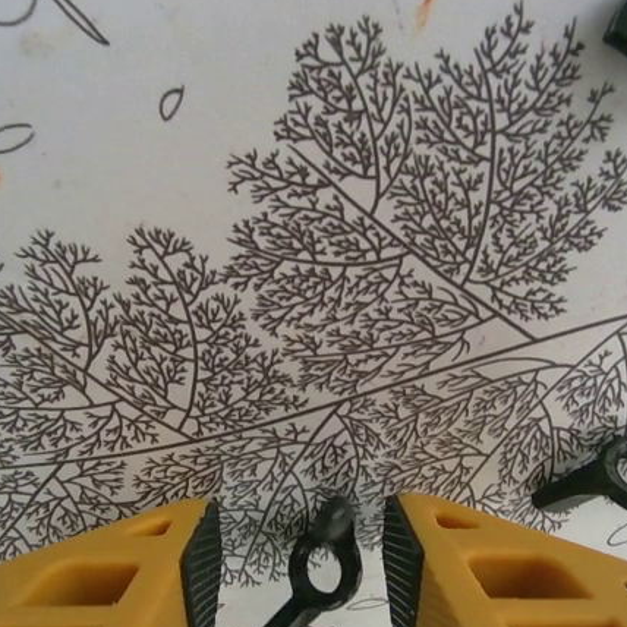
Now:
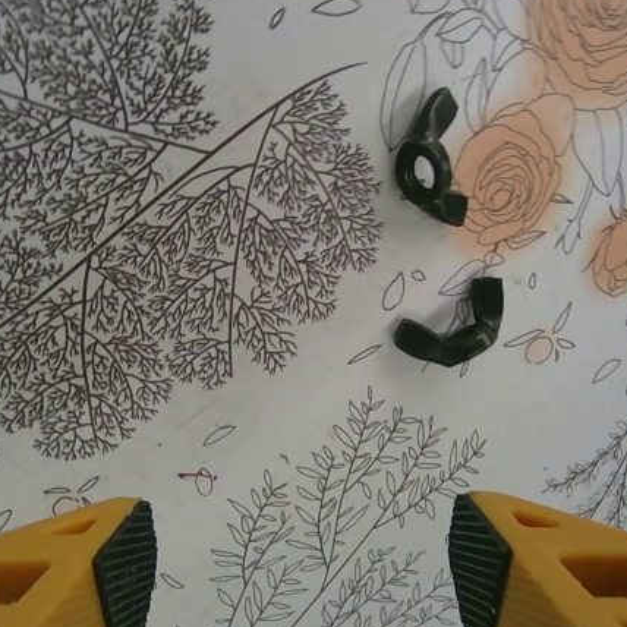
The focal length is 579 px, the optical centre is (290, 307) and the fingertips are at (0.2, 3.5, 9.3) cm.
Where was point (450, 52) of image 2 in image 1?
out of view
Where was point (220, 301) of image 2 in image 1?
[450, 486]
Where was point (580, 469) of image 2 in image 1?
out of view
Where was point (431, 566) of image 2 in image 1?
out of view
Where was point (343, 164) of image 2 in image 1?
out of view
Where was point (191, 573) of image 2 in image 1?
out of view
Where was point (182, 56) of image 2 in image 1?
[572, 227]
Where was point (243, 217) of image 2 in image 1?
[527, 415]
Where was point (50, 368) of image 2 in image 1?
[234, 494]
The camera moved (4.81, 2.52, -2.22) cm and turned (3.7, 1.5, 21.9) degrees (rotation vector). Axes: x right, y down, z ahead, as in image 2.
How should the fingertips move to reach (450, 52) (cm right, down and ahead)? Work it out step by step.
Match in image 1: out of view, so can't triangulate
Estimated depth ≈ 11.1 cm
Right of the camera = (x - centre x) * depth / focal length = (450 - 290) * 11.1 / 579 = 3.1 cm
Down from the camera = (y - centre y) * depth / focal length = (52 - 307) * 11.1 / 579 = -4.9 cm
Offset = (right, down, depth) - fingertips = (3.1, -4.9, 11.1) - (0.2, 3.5, 9.3) = (2.9, -8.4, 1.8) cm
Between the fingers? no
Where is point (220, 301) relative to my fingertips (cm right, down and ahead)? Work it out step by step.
Match in image 1: (450, 486)
Lens distortion: small
Without the rotation = (450, 486) rotated by (-3.7, -1.5, -21.9) degrees = (500, 454)
Disparity in x = 500 - 220 = 280 px
Pixels from centre = 500 - 290 = 210 px
Depth = (focal length * move right - pixels from centre * move ahead) / disparity = (579 * 4.81 - 210 * (-2.22)) / 280 = (2784.99 - (-466.2)) / 280 = 3251.19 / 280 = 11.6 cm
Right of the camera = (x - centre x) * depth / focal length = (220 - 290) * 11.6 / 579 = -1.4 cm
Down from the camera = (y - centre y) * depth / focal length = (301 - 307) * 11.6 / 579 = -0.1 cm
Offset = (right, down, depth) - fingertips = (-1.4, -0.1, 11.6) - (0.2, 3.5, 9.3) = (-1.6, -3.6, 2.3) cm
Between the fingers? no
